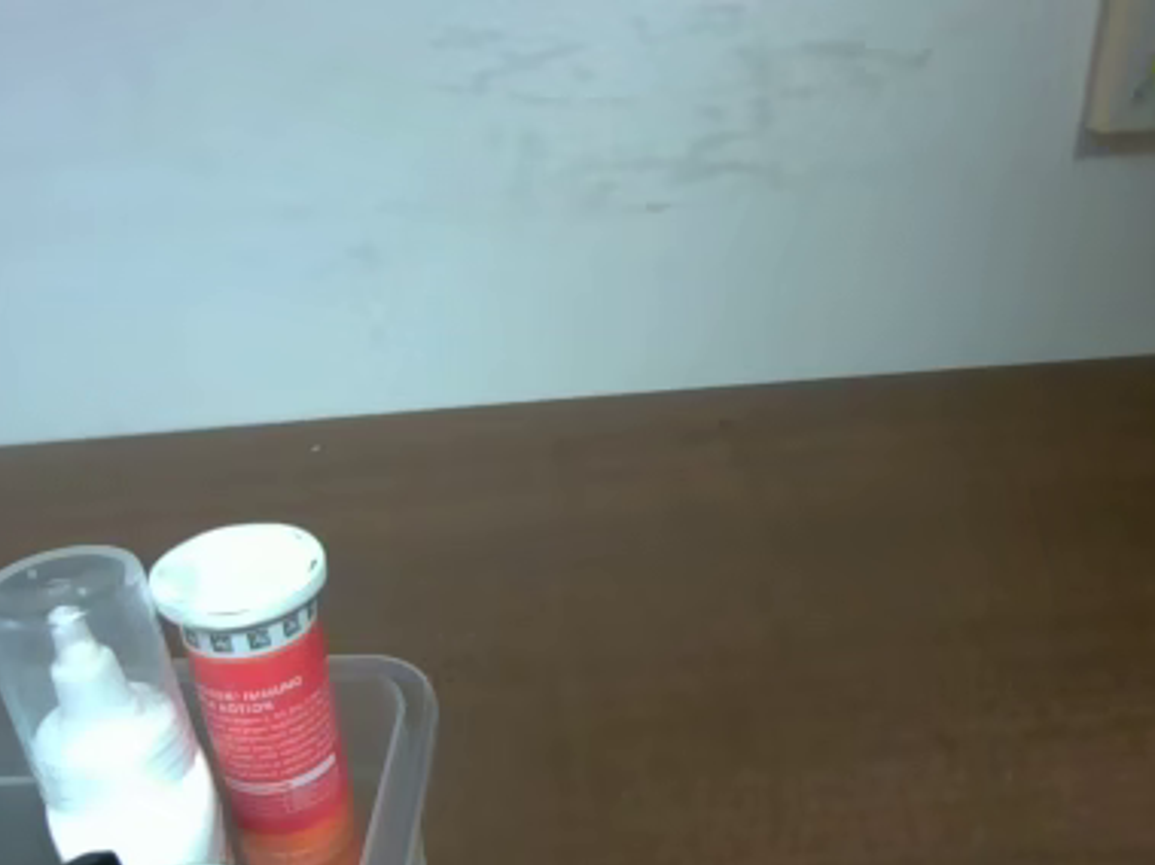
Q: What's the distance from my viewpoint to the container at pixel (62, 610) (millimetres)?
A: approximately 183 millimetres
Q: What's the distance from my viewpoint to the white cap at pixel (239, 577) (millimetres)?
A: approximately 199 millimetres
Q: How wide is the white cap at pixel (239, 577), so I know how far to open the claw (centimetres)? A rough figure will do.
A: approximately 3 centimetres
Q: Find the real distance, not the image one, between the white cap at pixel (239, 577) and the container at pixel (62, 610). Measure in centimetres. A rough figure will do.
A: approximately 3 centimetres
